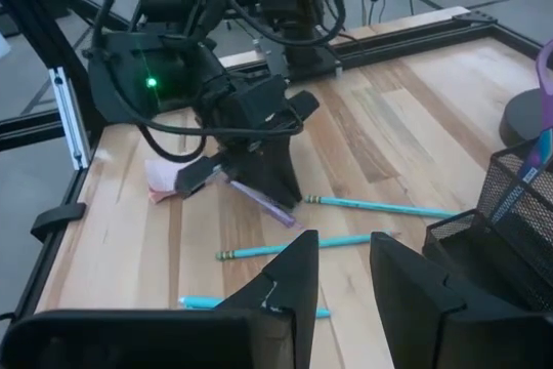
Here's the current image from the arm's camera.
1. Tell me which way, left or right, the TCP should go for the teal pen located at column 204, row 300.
left
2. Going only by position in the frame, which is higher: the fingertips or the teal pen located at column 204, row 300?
the fingertips
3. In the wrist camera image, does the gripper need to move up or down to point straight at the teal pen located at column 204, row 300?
down
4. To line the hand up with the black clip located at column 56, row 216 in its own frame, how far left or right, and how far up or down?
32.4 cm left, 11.9 cm down
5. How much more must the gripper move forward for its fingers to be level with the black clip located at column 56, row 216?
26.5 cm
